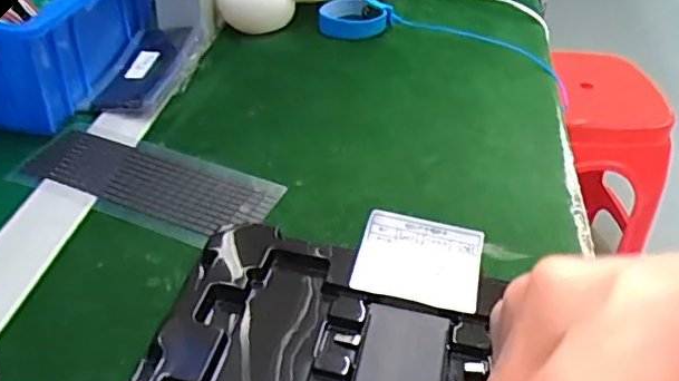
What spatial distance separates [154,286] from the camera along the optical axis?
329 millimetres

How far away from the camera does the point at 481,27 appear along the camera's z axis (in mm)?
618

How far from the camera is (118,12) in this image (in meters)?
0.517

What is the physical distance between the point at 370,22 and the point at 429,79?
94 mm

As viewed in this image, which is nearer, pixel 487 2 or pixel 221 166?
pixel 221 166

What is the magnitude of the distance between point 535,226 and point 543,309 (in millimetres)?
263

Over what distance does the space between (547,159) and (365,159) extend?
0.432ft

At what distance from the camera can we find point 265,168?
0.412m

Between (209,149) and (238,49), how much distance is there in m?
0.141

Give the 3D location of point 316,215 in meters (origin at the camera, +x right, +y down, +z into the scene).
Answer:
(-0.014, 0.015, 0.378)

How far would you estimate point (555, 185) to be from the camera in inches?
16.41

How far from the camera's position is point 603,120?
118.4 centimetres

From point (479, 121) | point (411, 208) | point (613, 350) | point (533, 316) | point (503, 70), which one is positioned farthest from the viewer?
point (503, 70)

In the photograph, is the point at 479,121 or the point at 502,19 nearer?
the point at 479,121

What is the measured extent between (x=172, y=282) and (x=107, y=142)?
142 mm

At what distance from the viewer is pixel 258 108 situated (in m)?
0.464

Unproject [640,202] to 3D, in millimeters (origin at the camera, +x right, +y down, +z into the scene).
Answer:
(557, 22, 1151)

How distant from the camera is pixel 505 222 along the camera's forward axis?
38.3 centimetres

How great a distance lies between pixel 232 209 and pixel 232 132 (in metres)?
0.080

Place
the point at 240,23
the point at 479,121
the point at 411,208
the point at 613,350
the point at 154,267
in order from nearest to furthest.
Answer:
1. the point at 613,350
2. the point at 154,267
3. the point at 411,208
4. the point at 479,121
5. the point at 240,23

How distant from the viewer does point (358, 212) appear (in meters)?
0.384

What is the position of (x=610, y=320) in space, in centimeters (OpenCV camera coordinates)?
(4.9, 2.3, 11.2)

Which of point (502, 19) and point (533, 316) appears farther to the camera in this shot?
point (502, 19)
